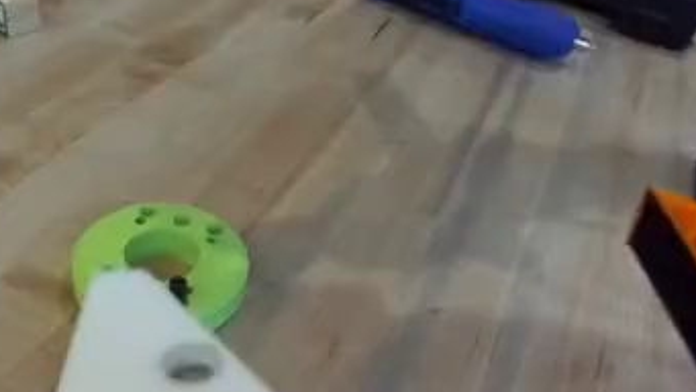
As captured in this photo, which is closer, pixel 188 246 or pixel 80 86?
pixel 188 246

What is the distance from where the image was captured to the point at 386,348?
1.244 feet

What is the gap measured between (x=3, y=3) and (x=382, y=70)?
11.90 inches

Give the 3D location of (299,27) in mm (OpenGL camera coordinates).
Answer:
(-44, 150, -657)

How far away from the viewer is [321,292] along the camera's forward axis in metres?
0.401

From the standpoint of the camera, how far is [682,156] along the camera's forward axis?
1.923 ft

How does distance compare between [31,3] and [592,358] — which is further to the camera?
[31,3]

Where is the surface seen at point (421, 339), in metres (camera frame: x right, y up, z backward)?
(0.037, -0.074, -0.387)

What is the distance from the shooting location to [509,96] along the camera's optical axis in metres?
0.616

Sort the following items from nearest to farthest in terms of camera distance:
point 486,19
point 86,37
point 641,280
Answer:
1. point 641,280
2. point 86,37
3. point 486,19

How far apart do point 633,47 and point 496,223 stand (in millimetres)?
357

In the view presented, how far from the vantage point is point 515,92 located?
2.047ft

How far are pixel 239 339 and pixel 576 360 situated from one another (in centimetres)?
17.4

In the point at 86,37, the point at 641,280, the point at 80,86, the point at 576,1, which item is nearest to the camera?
the point at 641,280

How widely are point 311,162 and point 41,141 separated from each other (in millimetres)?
175

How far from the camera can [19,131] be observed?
1.529 feet

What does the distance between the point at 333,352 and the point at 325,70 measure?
0.962 feet

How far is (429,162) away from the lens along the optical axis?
521 millimetres

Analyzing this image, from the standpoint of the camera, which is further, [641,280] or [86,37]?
[86,37]

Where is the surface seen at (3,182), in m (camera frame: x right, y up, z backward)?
(-0.203, 0.008, -0.424)

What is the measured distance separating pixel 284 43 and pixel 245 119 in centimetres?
12.9

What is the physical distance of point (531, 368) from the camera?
0.386m

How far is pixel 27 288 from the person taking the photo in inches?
14.36
